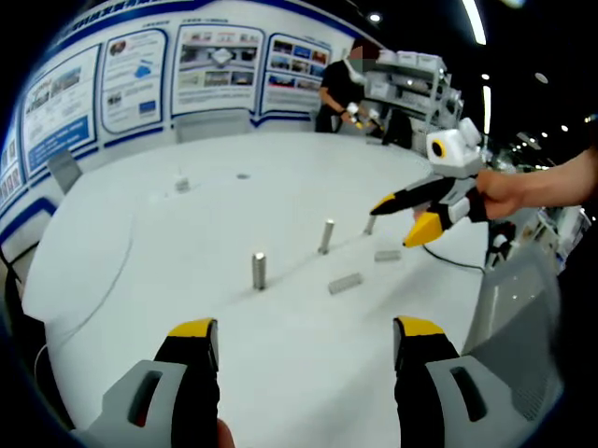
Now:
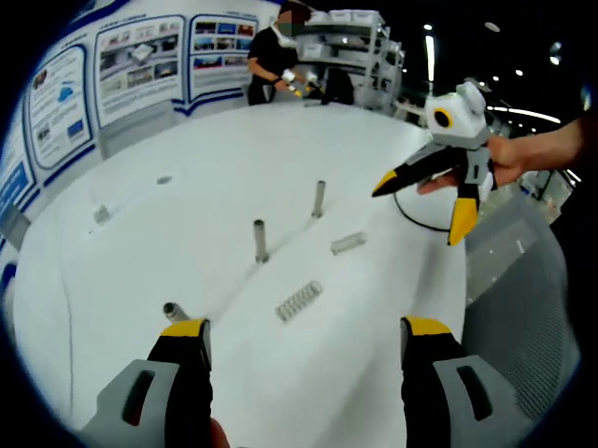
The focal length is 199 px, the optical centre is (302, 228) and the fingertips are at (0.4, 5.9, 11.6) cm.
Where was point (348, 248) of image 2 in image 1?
[387, 260]
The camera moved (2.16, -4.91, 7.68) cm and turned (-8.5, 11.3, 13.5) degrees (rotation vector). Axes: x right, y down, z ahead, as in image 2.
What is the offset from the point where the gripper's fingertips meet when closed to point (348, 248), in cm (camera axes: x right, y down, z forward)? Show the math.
In image 1: (387, 260)
Lens distortion: small
Corrected for the turn = (387, 260) rotated by (8.5, -11.3, -13.5) degrees = (345, 214)
Parallax in y = 214 − 248 = -34 px
Pixels from centre = 214 − 228 = -14 px
Depth = (focal length × move down − pixels from centre × move ahead) ÷ parallax = (199 × (-4.91) − (-14) × 7.68) ÷ (-34) = (-977.09 − (-107.52)) ÷ (-34) = -869.57 ÷ (-34) = 25.6 cm
Right of the camera ≈ 6.1 cm
Down from the camera ≈ 2.7 cm
Offset = (right, down, depth) − fingertips = (6.1, 2.7, 25.6) − (0.4, 5.9, 11.6) = (5.7, -3.2, 14.0) cm
Between the fingers? no
